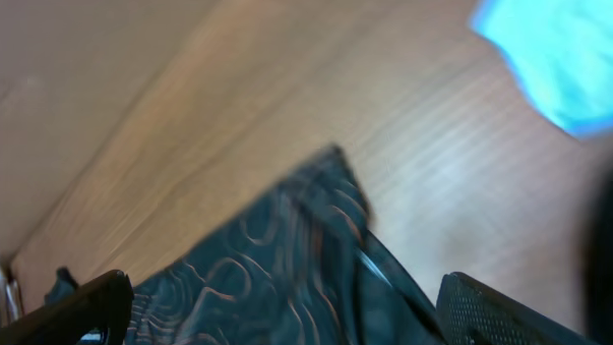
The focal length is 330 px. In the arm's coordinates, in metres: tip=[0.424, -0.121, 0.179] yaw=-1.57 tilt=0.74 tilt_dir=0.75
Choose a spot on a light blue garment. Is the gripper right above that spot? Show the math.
Light blue garment: at (546, 21)
Spot straight below the gripper: (413, 232)
Gap right in the image ≈ 0.086 m
Gap up in the image ≈ 0.140 m
Image right, in the arm's axes = (cos(yaw), sin(yaw)) = (cos(-1.57), sin(-1.57)) = (0.001, -1.000)
Image up, in the arm's axes = (-sin(yaw), cos(yaw)) = (1.000, 0.001)
Move = gap right · image right + gap up · image up = 0.086 · (0.001, -1.000) + 0.140 · (1.000, 0.001) = (0.140, -0.086) m
Goal = tip + move = (0.424, -0.121) + (0.140, -0.086) = (0.564, -0.207) m
Length of the move = √(0.140² + (-0.086)²) = 0.164 m
Lined up (within 0.02 m)? 0.164 ≥ 0.02, so no
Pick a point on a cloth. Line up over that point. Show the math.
Cloth: at (291, 284)
Spot straight below the gripper: (413, 232)
Gap right in the image ≈ -0.111 m
Gap up in the image ≈ -0.055 m
Image right, in the arm's axes = (cos(yaw), sin(yaw)) = (cos(-1.57), sin(-1.57)) = (0.001, -1.000)
Image up, in the arm's axes = (-sin(yaw), cos(yaw)) = (1.000, 0.001)
Move = gap right · image right + gap up · image up = -0.111 · (0.001, -1.000) + (-0.055) · (1.000, 0.001) = (-0.055, 0.111) m
Goal = tip + move = (0.424, -0.121) + (-0.055, 0.111) = (0.369, -0.010) m
Length of the move = √((-0.055)² + 0.111²) = 0.124 m
Lined up already (within 0.02 m)? 0.124 ≥ 0.02, so no
